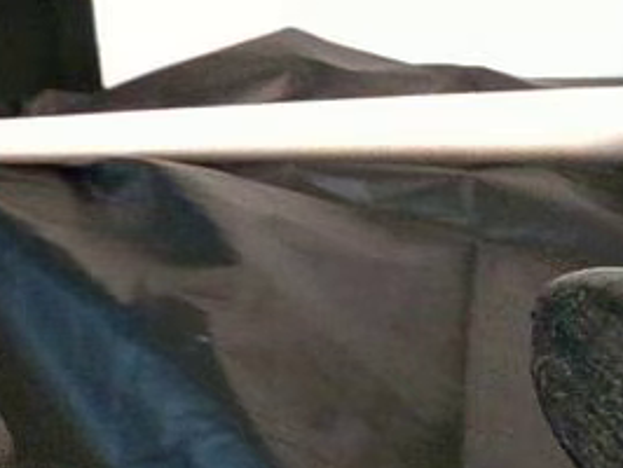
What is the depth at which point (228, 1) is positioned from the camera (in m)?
0.652

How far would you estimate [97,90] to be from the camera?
68.8 cm

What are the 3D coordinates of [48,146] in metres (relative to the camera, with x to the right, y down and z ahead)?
(-0.149, -0.050, 0.523)

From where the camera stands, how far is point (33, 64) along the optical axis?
72.4 centimetres

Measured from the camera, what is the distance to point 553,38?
0.612 metres

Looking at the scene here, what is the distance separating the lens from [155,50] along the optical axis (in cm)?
67.1

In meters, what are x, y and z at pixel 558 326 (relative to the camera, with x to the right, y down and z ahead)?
(0.025, 0.010, 0.102)

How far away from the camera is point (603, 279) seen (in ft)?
0.317

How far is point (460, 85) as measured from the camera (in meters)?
0.619

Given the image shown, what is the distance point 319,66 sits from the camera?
0.650m

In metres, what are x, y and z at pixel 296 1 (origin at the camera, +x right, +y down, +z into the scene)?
(-0.011, -0.156, 0.643)

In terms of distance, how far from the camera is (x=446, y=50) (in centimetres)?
63.0
